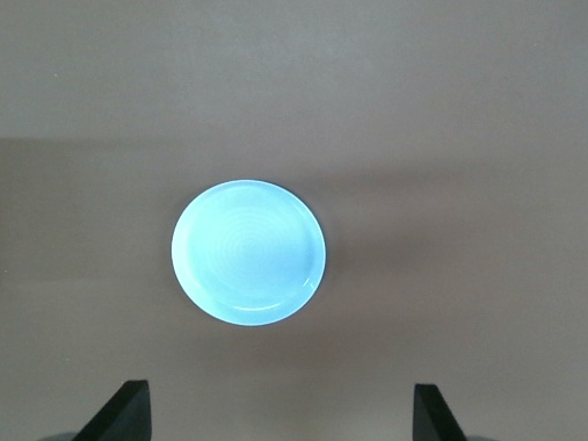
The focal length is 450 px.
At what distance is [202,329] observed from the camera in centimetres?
59.1

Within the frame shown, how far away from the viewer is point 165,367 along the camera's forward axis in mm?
606

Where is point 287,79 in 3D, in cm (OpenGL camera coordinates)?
(-0.7, 15.8, -51.0)

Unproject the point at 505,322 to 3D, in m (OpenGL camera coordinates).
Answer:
(0.278, -0.134, -0.573)

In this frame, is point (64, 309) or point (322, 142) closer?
point (322, 142)

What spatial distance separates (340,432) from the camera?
2.042 feet

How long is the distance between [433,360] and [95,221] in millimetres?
470

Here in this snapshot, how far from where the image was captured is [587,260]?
0.549 meters

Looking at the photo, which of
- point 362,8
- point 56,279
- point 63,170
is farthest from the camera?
point 56,279

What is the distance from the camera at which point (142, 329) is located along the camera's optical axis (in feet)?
1.947

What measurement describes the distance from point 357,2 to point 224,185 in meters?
0.252

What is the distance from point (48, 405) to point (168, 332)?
8.23 inches

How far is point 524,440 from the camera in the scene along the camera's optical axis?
0.617 meters

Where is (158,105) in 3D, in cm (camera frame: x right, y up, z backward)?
(-15.4, 13.1, -52.2)

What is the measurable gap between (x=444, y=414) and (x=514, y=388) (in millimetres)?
571

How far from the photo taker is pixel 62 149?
539 mm

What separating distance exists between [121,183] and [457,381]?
1.663ft

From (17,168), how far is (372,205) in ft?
1.394

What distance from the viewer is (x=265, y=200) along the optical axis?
54.3 centimetres

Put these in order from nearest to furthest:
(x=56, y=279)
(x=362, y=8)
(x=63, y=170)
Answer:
(x=362, y=8), (x=63, y=170), (x=56, y=279)

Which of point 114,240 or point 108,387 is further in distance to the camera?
point 108,387

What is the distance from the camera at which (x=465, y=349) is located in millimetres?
585

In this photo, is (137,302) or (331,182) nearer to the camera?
(331,182)
